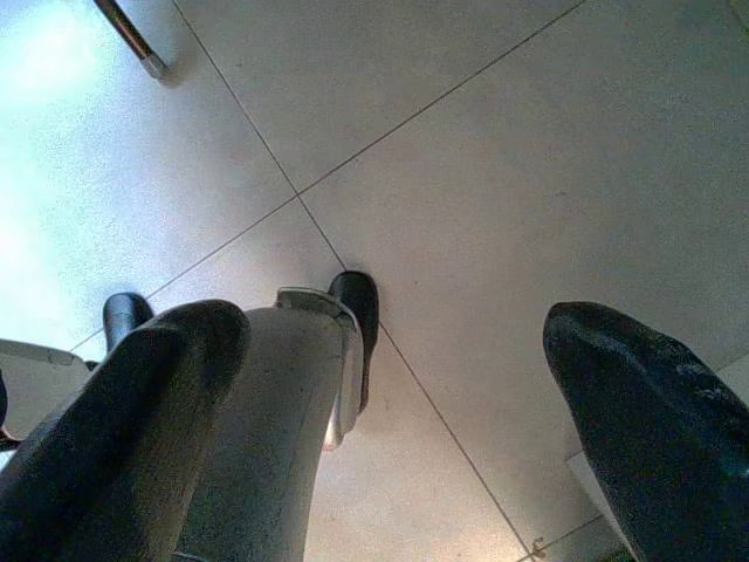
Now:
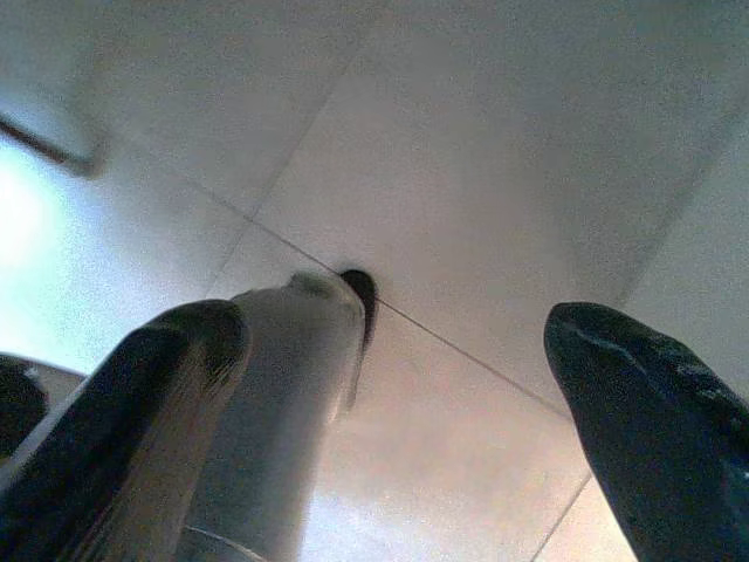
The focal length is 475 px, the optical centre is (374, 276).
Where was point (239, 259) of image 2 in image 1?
[270, 226]
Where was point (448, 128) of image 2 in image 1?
[519, 196]
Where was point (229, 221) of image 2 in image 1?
[277, 187]
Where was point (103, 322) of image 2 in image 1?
[119, 225]
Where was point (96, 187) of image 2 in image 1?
[167, 97]
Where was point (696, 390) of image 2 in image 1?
on the gripper
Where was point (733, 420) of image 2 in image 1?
on the gripper
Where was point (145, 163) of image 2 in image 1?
[223, 96]
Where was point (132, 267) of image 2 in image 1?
[168, 187]
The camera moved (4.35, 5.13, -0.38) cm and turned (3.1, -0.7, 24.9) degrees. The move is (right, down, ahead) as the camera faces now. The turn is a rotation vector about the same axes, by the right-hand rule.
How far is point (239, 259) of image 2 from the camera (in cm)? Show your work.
Same point in image 1: (270, 226)
Lens distortion: small
With the camera's turn undone = (270, 226) rotated by (-3.1, 0.7, -24.9) degrees = (270, 298)
Parallax in y = 298 - 259 = 39 px
Pixels from centre = 298 - 276 = 22 px
Depth = (focal length * move down - pixels from centre * move ahead) / parallax = (475 * 5.13 - 22 * (-0.38)) / 39 = (2436.75 - (-8.36)) / 39 = 2445.11 / 39 = 62.7 cm
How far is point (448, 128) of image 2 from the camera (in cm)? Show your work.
Same point in image 1: (519, 196)
Lens distortion: small
With the camera's turn undone = (519, 196) rotated by (-3.1, 0.7, -24.9) degrees = (482, 167)
Parallax in y = 167 - 128 = 39 px
Pixels from centre = 167 - 276 = -109 px
Depth = (focal length * move down - pixels from centre * move ahead) / parallax = (475 * 5.13 - (-109) * (-0.38)) / 39 = (2436.75 - 41.42) / 39 = 2395.33 / 39 = 61.4 cm
